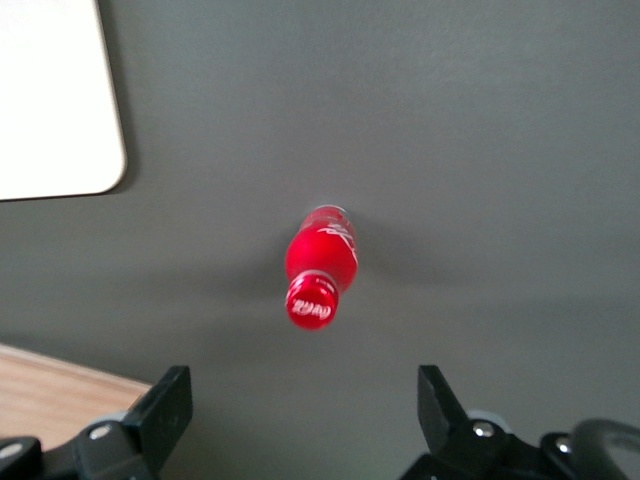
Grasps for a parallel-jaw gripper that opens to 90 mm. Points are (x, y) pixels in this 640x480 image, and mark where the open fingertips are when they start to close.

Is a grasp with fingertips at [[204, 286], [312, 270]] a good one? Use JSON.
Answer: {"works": false, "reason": "finger_hits_object"}

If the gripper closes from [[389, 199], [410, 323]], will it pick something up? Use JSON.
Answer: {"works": false, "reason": "misses"}

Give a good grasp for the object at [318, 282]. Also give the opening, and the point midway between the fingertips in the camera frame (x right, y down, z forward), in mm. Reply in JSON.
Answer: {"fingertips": [[259, 276], [372, 281]], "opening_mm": 57, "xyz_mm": [-4, 20, 196]}

